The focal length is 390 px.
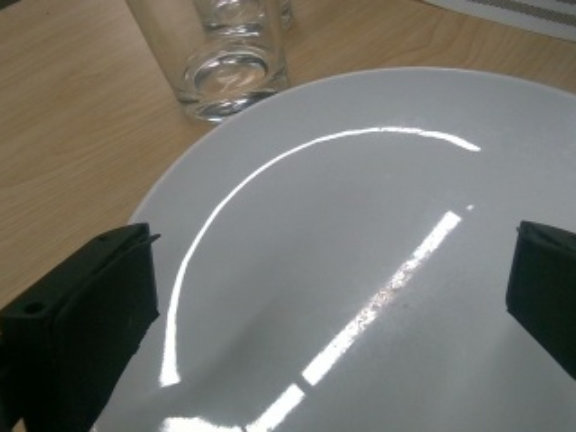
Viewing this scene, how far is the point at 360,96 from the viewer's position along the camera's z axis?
17.6 cm

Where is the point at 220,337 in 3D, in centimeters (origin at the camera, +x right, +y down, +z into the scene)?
(-2.3, 4.2, 13.5)

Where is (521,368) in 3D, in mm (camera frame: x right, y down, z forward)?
(70, 46, 116)

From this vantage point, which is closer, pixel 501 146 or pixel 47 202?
pixel 501 146

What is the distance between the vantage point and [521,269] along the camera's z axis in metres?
0.089

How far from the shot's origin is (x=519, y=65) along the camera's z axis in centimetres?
20.3

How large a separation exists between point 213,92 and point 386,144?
8.8 cm

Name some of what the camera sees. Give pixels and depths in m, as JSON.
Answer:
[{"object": "white plate", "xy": [375, 180], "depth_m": 0.163}]

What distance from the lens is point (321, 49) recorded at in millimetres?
238

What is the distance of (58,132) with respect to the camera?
0.228 m

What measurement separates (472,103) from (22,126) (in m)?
0.251

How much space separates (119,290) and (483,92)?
15.9 centimetres

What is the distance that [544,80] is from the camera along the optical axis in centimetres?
19.4

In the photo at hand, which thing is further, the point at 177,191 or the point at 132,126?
the point at 132,126

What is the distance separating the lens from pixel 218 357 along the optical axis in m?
0.131

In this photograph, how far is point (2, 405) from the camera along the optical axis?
2.06 inches

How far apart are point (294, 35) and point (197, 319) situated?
19.5cm
